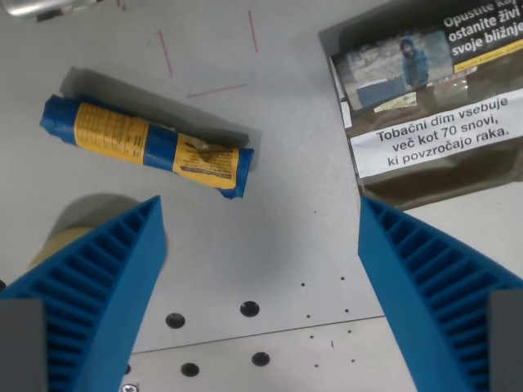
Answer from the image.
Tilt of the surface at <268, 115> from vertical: 90 deg
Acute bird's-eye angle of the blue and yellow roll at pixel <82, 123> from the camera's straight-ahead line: 70 deg
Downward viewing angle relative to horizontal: 65 deg
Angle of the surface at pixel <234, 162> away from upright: 58 deg
